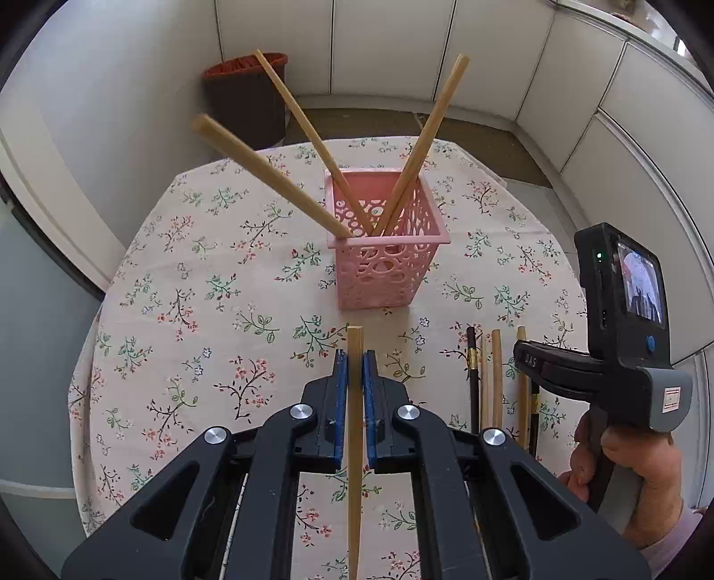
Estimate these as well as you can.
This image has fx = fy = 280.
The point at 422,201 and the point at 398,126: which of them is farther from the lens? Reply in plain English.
Of the pair the point at 422,201 and the point at 398,126, the one farther out is the point at 398,126.

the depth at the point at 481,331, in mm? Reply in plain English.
In this image, the depth of the point at 481,331 is roughly 247 millimetres.

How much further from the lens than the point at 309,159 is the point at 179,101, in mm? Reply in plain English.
From the viewpoint, the point at 179,101 is farther than the point at 309,159 by approximately 151 millimetres.

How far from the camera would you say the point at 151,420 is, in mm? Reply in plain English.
Along the camera's viewing axis, the point at 151,420 is 182 millimetres out.

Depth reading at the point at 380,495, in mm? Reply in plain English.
From where the picture was taken, the point at 380,495 is about 174 millimetres away.

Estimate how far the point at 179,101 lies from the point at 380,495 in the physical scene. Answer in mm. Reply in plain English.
The point at 380,495 and the point at 179,101 are 893 millimetres apart.

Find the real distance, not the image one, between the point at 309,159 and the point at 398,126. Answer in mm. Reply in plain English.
Measured in 3D, the distance from the point at 309,159 to the point at 398,126 is 734 millimetres.

